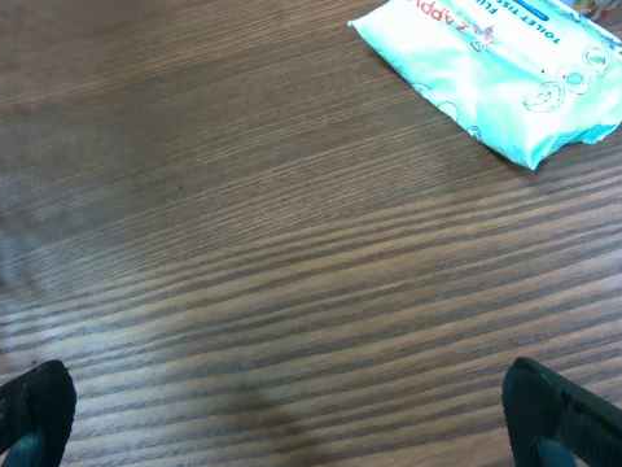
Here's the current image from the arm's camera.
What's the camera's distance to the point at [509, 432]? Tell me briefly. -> The point at [509, 432] sits 9.4 cm from the camera.
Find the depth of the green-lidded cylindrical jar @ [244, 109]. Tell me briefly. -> The camera can't see the green-lidded cylindrical jar from here.
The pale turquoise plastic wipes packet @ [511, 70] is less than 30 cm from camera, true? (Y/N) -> Y
